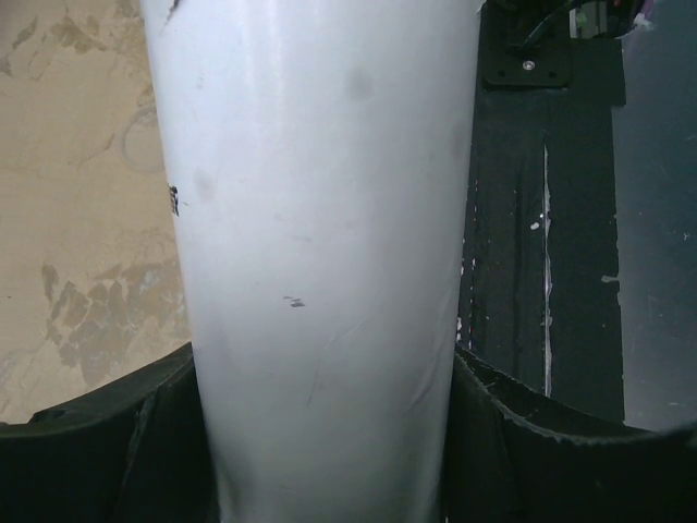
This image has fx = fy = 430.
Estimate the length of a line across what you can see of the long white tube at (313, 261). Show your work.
Physical span ~ 5.4 cm
Opposite edges: (181, 261), (460, 261)
Apparent span = 460 - 181 = 279 px
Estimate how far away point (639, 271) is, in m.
0.299
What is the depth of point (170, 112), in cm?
6.9
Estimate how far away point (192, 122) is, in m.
0.066
